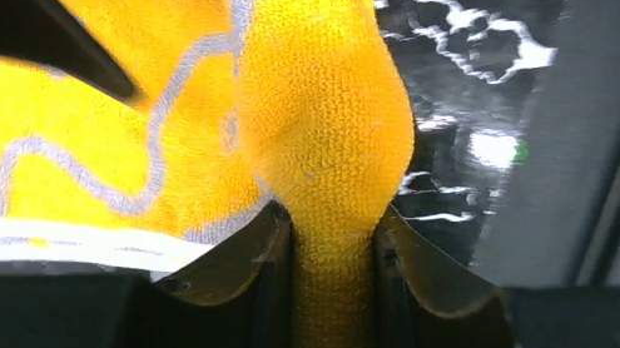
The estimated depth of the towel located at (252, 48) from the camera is 11.6 cm.
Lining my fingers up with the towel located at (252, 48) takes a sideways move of 1.9 cm left.
